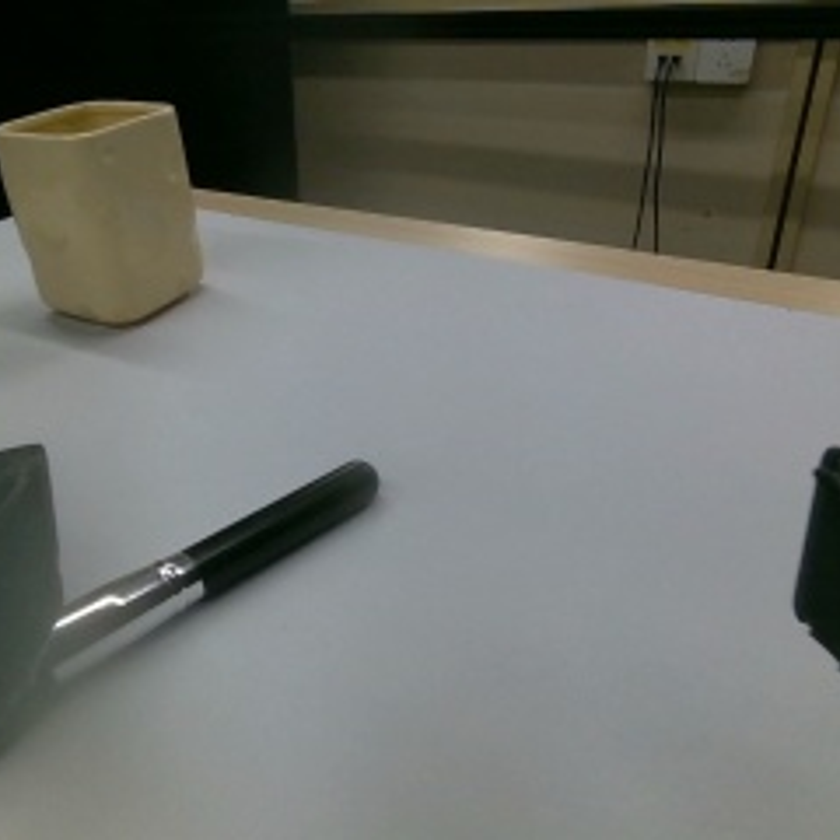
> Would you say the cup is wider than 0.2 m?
no
